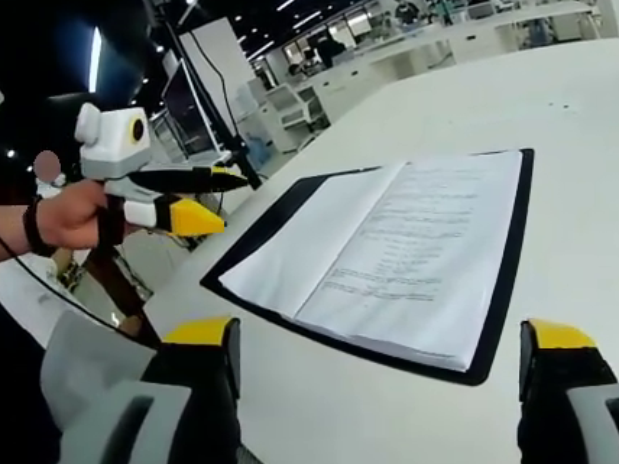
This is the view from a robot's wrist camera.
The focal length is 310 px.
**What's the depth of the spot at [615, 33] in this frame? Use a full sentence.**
Measured from the camera, the spot at [615, 33] is 107.0 cm away.

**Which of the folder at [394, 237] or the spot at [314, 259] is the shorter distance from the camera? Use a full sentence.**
The nearer to the camera, of the folder at [394, 237] and the spot at [314, 259], is the folder at [394, 237].

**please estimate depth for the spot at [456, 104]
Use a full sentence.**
Seen from the camera, the spot at [456, 104] lies at a depth of 57.6 cm.

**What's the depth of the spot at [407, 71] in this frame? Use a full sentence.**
From the viewpoint of this photo, the spot at [407, 71] is 288.3 cm away.

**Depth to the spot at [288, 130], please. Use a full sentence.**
In this image, the depth of the spot at [288, 130] is roughly 358.4 cm.

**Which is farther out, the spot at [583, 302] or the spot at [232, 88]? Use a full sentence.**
Seen from the camera, of the spot at [583, 302] and the spot at [232, 88] the further one is the spot at [232, 88].

